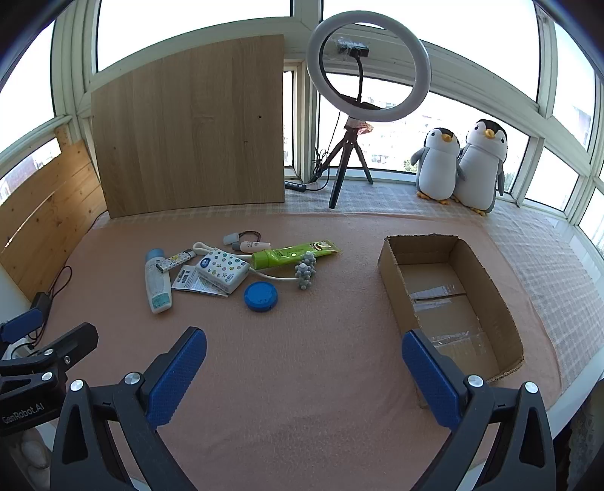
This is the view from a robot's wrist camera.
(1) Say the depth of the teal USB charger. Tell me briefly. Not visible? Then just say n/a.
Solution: n/a
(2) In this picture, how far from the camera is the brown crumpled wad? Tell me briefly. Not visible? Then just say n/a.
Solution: n/a
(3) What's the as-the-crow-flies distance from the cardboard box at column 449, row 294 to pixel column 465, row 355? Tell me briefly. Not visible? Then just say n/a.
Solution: Around 11.5cm.
